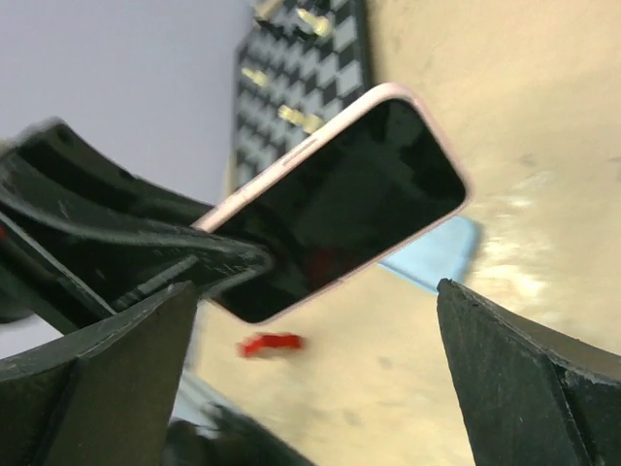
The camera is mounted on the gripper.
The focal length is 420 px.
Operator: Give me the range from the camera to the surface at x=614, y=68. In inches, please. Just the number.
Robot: 12.4
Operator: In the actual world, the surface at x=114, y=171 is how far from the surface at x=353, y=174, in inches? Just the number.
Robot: 4.7
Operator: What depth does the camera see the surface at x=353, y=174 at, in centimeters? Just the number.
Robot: 18.7
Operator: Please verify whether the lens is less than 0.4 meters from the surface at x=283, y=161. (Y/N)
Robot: Y
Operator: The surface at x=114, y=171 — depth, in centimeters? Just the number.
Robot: 21.0
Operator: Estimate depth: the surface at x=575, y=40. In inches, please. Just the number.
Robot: 13.5
